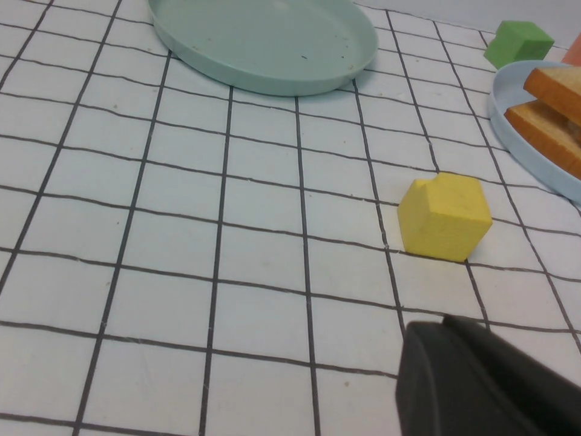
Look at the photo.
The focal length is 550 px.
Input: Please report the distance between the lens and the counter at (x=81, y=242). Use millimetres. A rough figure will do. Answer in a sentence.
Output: The depth at the counter is 263 mm.
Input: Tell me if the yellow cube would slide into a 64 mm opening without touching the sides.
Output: Yes.
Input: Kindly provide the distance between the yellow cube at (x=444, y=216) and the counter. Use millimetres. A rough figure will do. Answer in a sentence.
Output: The 3D distance between the yellow cube and the counter comes to 183 mm.
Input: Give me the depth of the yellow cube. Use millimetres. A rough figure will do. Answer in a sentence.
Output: The camera is separated from the yellow cube by 282 mm.
